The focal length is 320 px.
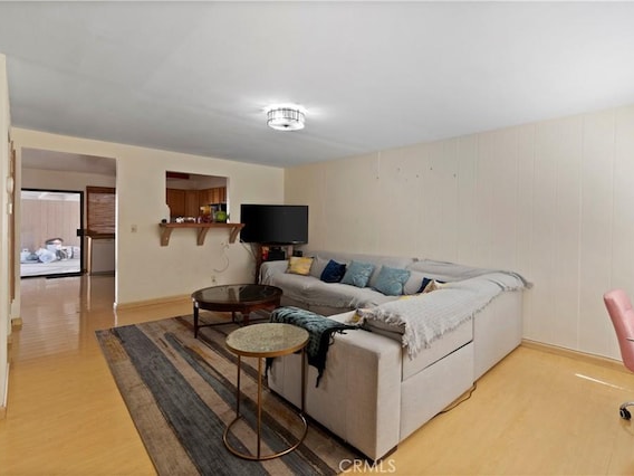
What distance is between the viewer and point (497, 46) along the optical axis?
1.84 metres

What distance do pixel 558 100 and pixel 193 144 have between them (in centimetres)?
417

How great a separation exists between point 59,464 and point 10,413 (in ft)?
2.57

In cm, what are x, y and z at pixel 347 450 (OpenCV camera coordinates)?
(17, 118, 179)

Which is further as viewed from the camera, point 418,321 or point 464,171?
point 464,171

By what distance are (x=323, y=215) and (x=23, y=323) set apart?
4253 mm

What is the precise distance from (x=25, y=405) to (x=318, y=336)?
211cm

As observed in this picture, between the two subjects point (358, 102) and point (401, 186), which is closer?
point (358, 102)

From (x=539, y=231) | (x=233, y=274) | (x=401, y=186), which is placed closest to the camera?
(x=539, y=231)

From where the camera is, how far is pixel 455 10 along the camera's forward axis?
5.09 feet

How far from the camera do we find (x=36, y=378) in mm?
2634

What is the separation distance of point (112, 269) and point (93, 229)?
1.03 m

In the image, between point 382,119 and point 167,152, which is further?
point 167,152

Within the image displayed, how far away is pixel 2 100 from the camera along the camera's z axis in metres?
2.15

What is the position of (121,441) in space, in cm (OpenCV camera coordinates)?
(-113, 117, 189)

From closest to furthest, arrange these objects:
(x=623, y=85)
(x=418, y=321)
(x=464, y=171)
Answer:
(x=418, y=321) < (x=623, y=85) < (x=464, y=171)

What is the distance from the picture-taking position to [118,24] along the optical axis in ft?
5.82

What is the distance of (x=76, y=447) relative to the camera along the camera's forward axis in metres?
1.86

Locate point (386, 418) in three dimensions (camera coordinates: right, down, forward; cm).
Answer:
(37, 94, 168)

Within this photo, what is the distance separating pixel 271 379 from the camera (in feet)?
7.76

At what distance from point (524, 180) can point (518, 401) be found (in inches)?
84.2

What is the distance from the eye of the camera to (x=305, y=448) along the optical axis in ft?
5.92

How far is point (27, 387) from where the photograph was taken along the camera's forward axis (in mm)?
2499
